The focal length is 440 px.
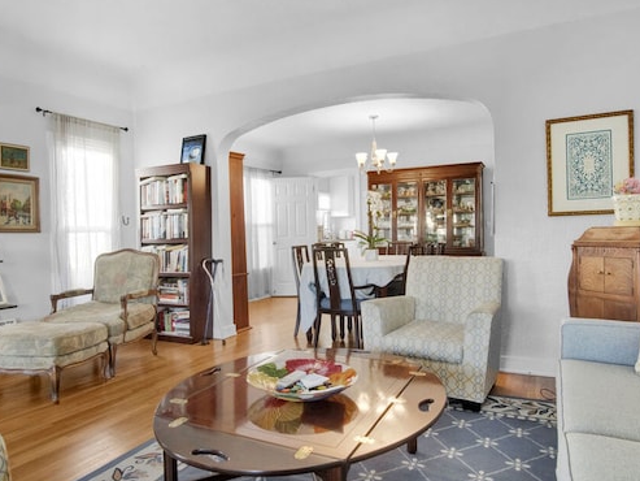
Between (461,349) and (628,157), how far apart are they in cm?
171

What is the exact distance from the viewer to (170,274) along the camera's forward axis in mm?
4408

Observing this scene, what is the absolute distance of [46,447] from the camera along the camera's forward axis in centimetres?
215

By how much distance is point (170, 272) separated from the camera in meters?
4.42

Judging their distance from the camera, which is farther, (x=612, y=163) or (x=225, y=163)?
(x=225, y=163)

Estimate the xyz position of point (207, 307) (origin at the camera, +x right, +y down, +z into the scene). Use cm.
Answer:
(-115, 68, 443)

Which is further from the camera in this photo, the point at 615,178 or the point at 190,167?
the point at 190,167

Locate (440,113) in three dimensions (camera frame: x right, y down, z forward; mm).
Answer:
(1596, -1674, 5864)

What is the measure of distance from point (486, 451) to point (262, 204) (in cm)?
590

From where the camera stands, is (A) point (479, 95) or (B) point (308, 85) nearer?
(A) point (479, 95)

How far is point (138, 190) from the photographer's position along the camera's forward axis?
4731 millimetres

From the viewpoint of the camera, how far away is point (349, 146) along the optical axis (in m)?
7.24

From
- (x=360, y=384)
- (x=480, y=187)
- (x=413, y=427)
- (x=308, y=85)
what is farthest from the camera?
(x=480, y=187)

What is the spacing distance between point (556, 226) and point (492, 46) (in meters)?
1.38

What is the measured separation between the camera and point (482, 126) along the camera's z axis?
6.48 m

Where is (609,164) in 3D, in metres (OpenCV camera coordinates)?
(1.91, -0.50, 2.94)

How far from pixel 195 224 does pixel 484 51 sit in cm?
293

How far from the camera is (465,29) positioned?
3296 mm

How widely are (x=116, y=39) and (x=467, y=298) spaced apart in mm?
3645

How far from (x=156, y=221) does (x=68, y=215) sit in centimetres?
81

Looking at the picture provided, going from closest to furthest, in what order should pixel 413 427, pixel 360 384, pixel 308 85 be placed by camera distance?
pixel 413 427, pixel 360 384, pixel 308 85

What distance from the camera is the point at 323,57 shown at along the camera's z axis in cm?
384

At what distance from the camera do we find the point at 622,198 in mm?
2387
